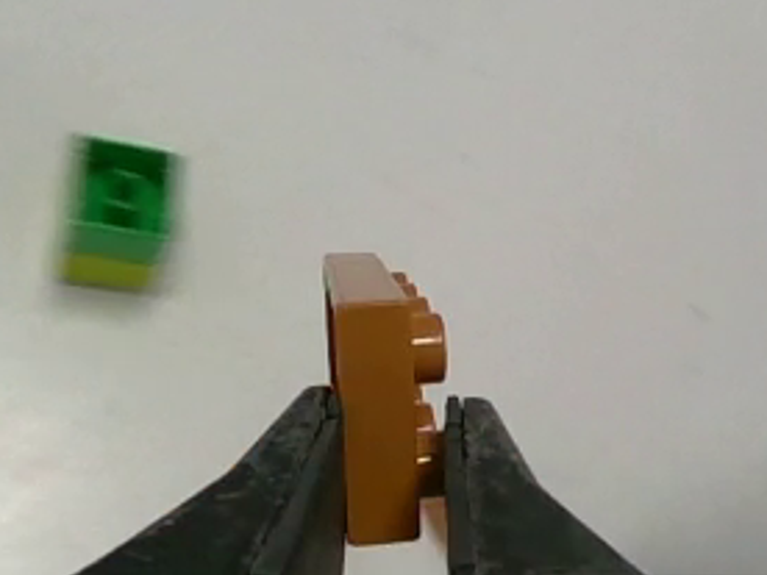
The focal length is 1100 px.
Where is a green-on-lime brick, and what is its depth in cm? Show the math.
Pixel: (120, 176)
Edges: (115, 258), (126, 144)
Size in the image = √((126 - 115)² + (258 - 144)²) = 115 px
True size ≈ 3.6 cm
Depth = focal length × true size / size in the image = 1100 × 3.6 / 115 = 34.4 cm
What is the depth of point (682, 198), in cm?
49.5
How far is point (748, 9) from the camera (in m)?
0.575
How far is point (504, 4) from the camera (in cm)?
49.9
